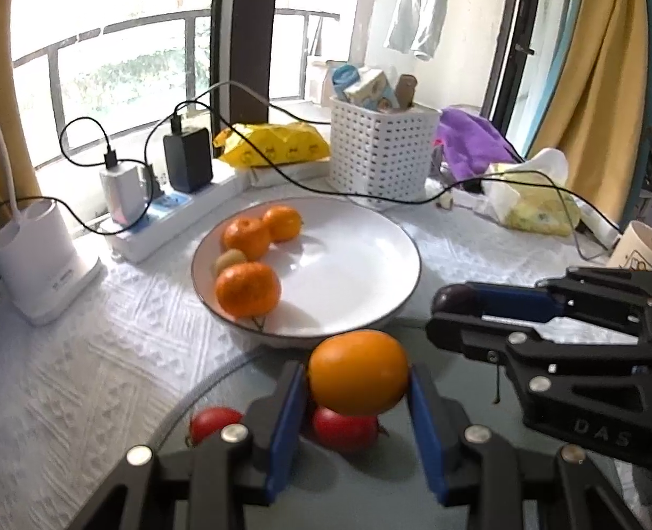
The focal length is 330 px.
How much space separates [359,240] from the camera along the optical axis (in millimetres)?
301

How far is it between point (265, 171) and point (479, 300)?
312 millimetres

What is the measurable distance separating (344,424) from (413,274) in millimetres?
125

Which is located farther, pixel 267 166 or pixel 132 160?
pixel 267 166

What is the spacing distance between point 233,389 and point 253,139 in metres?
0.290

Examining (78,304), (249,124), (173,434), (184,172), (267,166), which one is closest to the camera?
(173,434)

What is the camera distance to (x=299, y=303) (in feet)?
0.786

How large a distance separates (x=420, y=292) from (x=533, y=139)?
968 millimetres

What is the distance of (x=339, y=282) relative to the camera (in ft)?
0.856

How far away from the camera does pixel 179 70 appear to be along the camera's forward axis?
1.476 metres

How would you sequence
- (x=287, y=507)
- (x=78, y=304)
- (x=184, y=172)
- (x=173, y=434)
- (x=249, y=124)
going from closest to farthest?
(x=287, y=507), (x=173, y=434), (x=78, y=304), (x=184, y=172), (x=249, y=124)

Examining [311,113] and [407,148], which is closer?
[407,148]

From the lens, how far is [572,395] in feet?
0.234

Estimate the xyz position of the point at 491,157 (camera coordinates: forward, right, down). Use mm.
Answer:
(422, 239, -164)

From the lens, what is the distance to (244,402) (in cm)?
18.0

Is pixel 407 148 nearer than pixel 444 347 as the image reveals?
No

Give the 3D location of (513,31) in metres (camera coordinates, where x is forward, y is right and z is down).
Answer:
(0.658, 0.523, -0.706)

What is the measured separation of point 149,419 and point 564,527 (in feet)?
0.691

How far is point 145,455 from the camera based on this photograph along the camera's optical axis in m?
0.065

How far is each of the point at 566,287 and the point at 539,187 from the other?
27.4cm

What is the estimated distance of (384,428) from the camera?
0.560 feet

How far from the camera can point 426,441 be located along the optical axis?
8.0 cm

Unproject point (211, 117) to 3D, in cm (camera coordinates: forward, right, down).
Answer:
(44.6, -17.8, -22.8)
